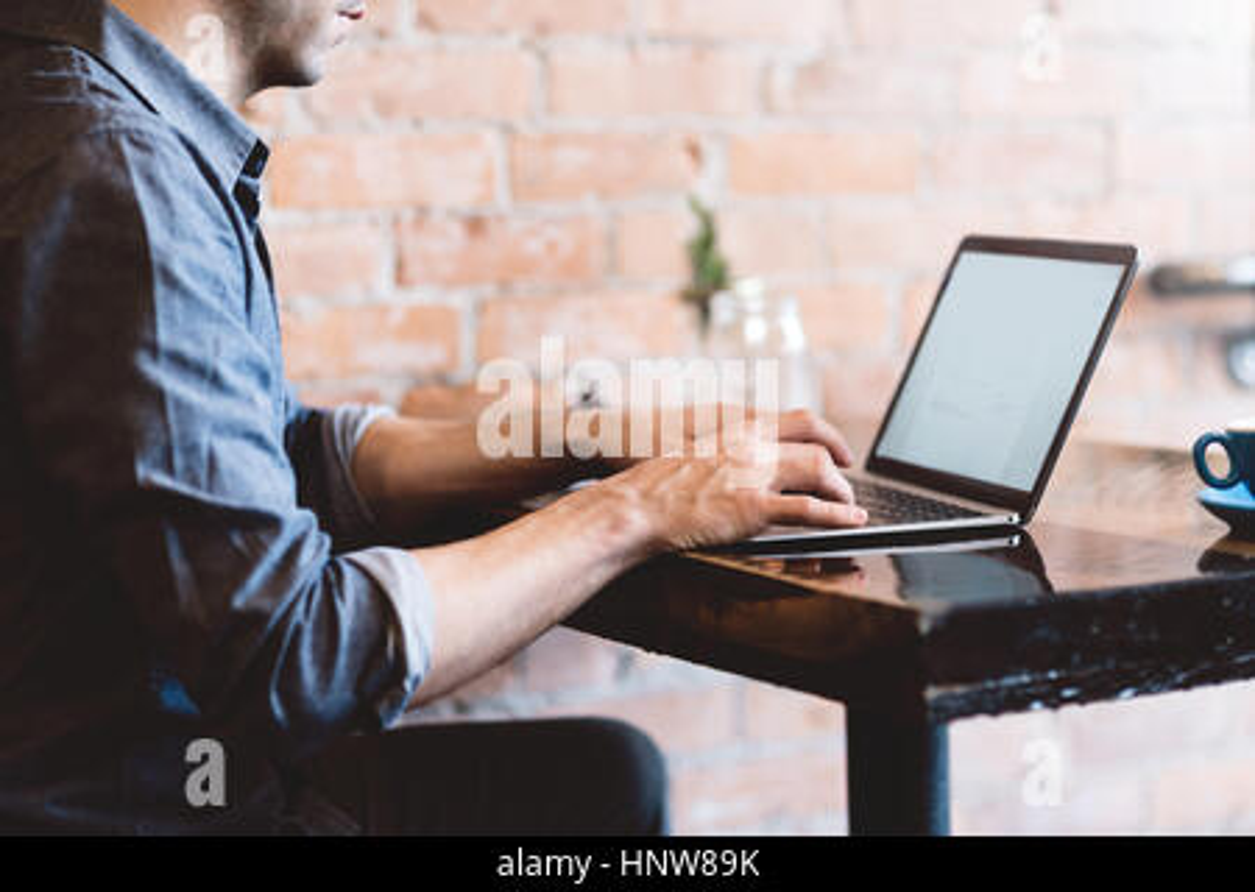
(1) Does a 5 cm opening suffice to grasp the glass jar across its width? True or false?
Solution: False
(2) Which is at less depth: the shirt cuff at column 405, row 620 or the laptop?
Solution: The shirt cuff
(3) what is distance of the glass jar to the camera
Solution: 217 cm
